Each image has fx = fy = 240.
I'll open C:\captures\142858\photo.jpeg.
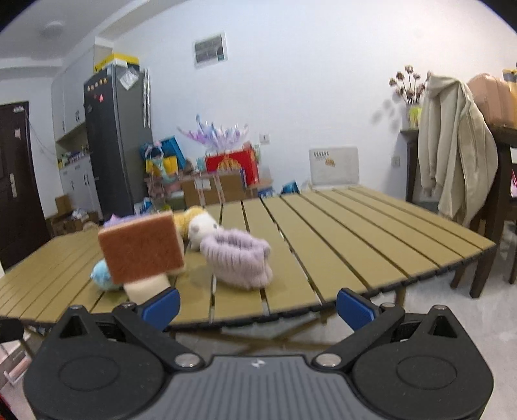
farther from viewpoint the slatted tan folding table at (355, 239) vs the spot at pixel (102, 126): spot at pixel (102, 126)
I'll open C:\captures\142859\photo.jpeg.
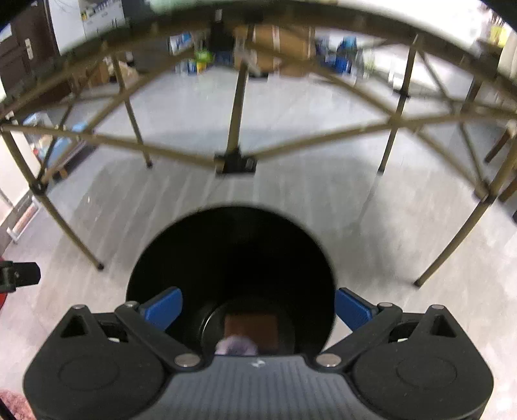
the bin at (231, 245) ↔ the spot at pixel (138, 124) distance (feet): 3.5
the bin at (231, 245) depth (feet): 1.1
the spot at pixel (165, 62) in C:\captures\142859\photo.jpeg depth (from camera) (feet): 0.6
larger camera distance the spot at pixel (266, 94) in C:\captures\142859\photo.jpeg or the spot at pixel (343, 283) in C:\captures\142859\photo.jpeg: spot at pixel (266, 94) in C:\captures\142859\photo.jpeg
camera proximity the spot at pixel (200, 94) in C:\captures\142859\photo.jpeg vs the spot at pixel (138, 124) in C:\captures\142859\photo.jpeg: spot at pixel (138, 124) in C:\captures\142859\photo.jpeg
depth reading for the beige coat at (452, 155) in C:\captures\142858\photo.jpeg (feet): 2.2
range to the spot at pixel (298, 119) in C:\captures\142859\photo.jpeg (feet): 3.2
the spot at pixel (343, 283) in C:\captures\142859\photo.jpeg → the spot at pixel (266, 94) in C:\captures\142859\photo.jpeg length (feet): 3.6
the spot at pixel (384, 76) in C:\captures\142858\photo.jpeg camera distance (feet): 5.2
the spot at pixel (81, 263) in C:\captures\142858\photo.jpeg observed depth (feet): 1.4
